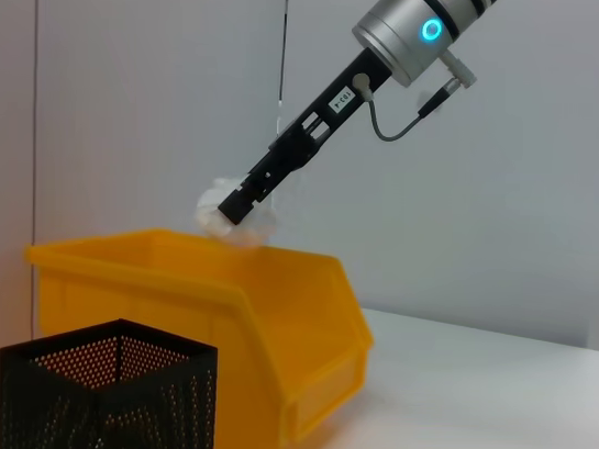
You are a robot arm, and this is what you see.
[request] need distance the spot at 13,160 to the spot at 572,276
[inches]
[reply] 23.1 in.
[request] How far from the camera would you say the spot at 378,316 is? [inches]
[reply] 31.8 in.
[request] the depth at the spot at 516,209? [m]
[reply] 0.770 m.
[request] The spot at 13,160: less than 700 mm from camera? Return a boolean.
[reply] True
